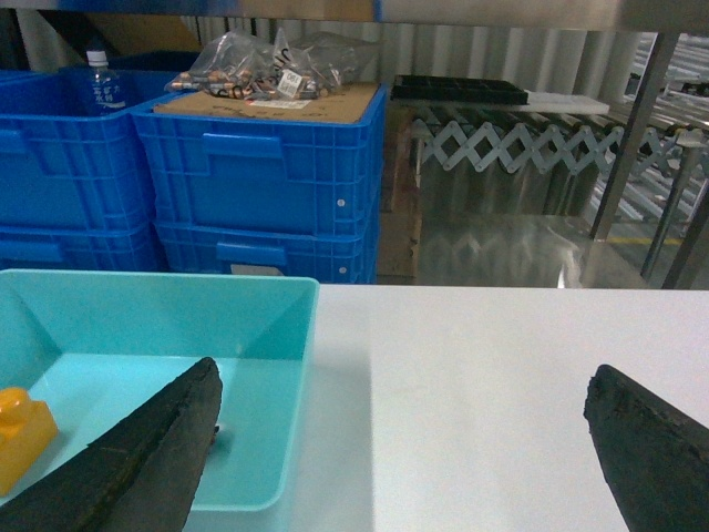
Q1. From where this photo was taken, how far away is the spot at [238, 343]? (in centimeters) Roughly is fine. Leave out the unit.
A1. 46

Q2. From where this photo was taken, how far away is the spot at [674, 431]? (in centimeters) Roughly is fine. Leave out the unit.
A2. 8

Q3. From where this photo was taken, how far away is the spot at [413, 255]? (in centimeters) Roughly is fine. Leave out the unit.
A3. 112

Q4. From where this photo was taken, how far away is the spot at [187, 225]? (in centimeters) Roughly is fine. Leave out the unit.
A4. 66

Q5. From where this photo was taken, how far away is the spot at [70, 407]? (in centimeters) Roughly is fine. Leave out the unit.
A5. 41

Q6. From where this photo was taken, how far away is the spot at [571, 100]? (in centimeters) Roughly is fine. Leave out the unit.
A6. 174

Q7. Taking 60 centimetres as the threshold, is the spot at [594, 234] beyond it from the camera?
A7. Yes.

